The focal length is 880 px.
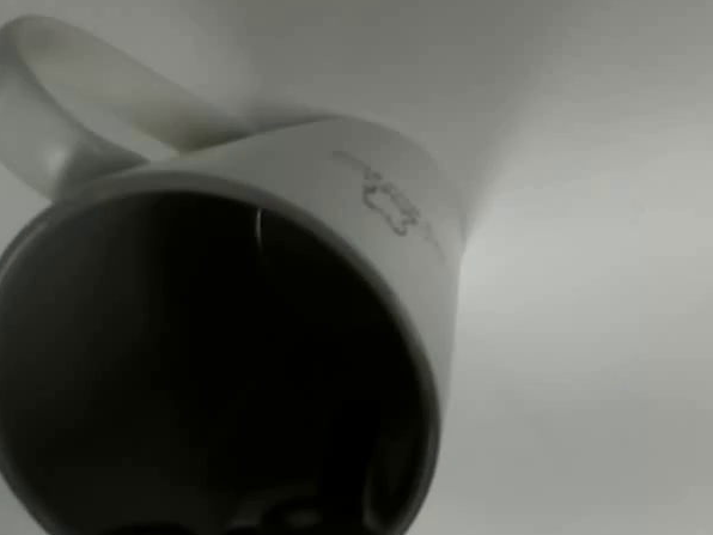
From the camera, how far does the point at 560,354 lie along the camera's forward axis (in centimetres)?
26.8

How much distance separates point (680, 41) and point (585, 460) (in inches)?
5.23

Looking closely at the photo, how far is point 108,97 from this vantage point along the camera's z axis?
0.21m

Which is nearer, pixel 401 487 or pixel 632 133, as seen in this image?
pixel 401 487

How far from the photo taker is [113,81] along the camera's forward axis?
0.22m

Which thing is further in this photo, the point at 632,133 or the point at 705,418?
the point at 705,418

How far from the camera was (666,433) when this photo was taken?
269 millimetres

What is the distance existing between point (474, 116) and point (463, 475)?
0.12 meters

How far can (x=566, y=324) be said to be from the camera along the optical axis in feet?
0.87

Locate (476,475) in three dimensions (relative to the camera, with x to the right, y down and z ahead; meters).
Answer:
(0.040, 0.070, 0.288)

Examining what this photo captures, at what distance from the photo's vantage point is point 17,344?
0.17 meters

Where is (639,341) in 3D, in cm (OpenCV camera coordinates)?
(8.7, 2.3, 26.2)

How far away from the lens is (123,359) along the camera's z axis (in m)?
0.20

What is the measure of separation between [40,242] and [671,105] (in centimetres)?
16.7

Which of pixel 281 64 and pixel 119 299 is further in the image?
pixel 281 64

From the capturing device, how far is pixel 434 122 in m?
0.25

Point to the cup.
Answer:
[397,193]

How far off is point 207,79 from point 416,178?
0.08 m
